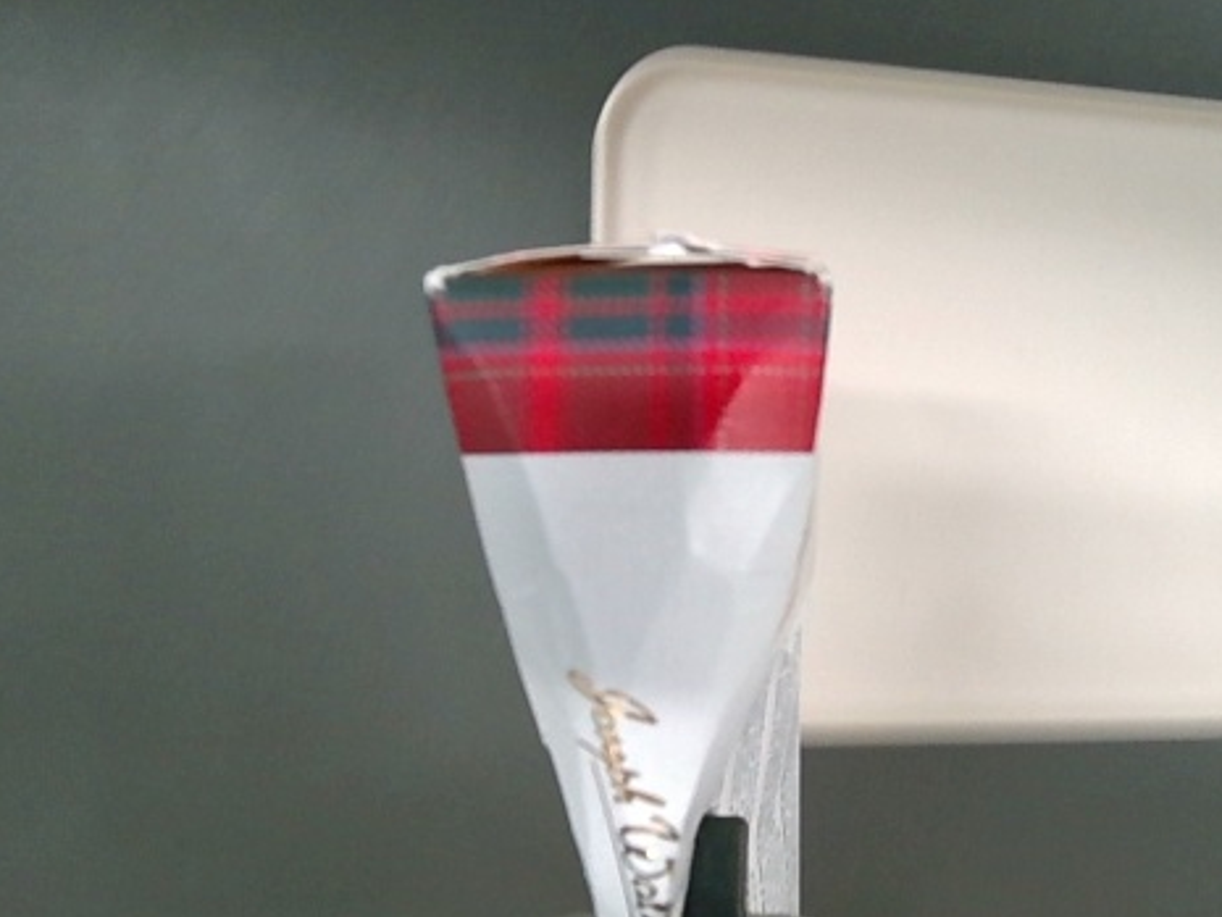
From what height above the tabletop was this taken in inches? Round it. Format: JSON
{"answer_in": 16}

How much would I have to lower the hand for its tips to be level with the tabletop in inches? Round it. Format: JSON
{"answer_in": 10}

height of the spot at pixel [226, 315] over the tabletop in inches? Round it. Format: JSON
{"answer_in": 0}

